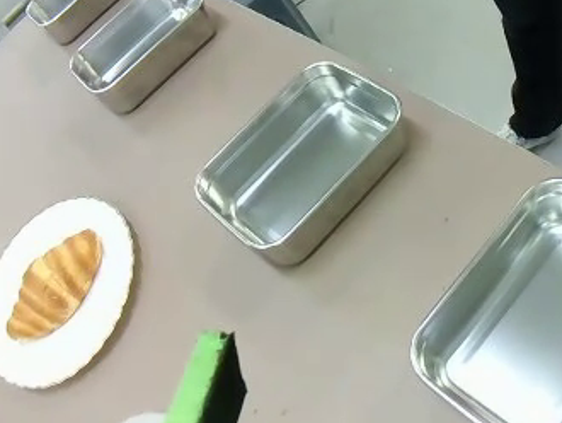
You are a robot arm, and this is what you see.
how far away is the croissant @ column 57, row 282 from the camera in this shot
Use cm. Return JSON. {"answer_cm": 61.2}
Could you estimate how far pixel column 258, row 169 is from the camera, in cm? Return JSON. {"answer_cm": 61.0}
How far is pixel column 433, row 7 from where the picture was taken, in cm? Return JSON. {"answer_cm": 196.0}
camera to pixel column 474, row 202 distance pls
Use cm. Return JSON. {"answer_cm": 50.6}
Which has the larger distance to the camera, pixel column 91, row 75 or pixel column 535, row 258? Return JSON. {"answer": "pixel column 91, row 75"}
